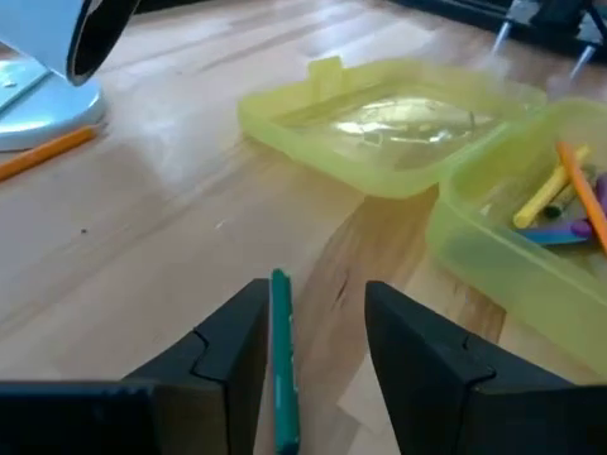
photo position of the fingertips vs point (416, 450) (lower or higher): Higher
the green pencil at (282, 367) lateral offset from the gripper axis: Left by 1.2 centimetres
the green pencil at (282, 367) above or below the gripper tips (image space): Below
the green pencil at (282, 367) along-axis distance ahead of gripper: 2.5 centimetres
